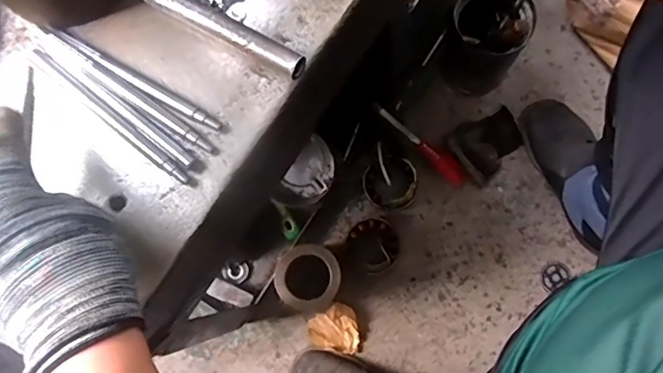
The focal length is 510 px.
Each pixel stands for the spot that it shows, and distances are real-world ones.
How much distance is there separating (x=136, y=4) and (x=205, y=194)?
0.588 ft

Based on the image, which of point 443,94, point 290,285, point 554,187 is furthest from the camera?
point 443,94

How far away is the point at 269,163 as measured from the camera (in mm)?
804

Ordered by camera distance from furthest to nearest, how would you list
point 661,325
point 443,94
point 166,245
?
point 443,94 > point 166,245 > point 661,325

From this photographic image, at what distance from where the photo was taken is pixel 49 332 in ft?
1.023

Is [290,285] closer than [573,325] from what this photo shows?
No

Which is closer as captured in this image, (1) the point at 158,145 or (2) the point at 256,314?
(1) the point at 158,145

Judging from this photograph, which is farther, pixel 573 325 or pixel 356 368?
pixel 356 368

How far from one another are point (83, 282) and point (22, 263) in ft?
0.115

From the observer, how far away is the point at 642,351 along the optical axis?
0.979 ft

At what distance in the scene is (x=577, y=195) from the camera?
726mm

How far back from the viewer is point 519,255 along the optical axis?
80.9 cm

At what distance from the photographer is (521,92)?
845 mm

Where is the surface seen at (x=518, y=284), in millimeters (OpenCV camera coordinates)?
(302, 158, 801)

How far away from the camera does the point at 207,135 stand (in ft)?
1.385

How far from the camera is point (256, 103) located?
0.424 m

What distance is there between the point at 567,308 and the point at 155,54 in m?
0.397

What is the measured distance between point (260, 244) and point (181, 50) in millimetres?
431

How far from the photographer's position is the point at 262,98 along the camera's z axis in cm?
42.5

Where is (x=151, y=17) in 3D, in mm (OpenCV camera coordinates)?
(-149, -143, 453)

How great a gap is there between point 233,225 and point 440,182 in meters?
0.335

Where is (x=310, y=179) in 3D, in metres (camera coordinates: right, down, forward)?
(-0.031, -0.011, 0.830)

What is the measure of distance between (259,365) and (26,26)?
0.565 meters
